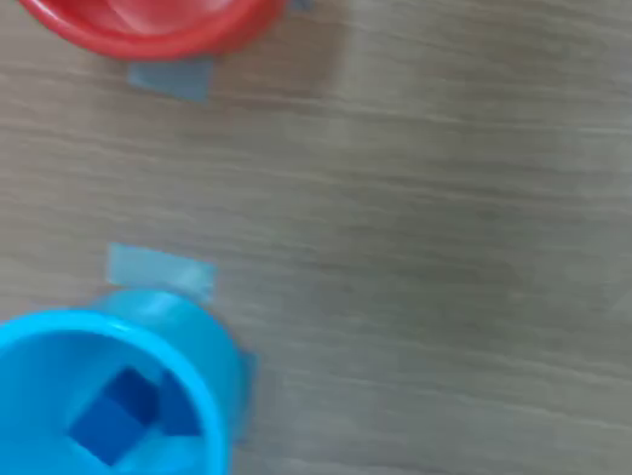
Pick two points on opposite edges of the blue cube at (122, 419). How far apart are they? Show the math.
Actual size ~ 2.3 cm
Edge pixels: (97, 397), (141, 437)
Size in the image = sqrt((141 - 97)**2 + (437 - 397)**2) = 59 px
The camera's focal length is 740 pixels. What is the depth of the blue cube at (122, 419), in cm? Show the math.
Distance from the camera = focal length * actual size / size in the image = 740 * 2.3 / 59 = 28.8 cm
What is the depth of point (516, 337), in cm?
32.0
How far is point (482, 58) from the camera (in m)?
0.295
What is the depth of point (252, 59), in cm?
29.6
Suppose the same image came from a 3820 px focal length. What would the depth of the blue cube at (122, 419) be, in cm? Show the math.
Distance from the camera = focal length * actual size / size in the image = 3820 * 2.3 / 59 = 148.9 cm
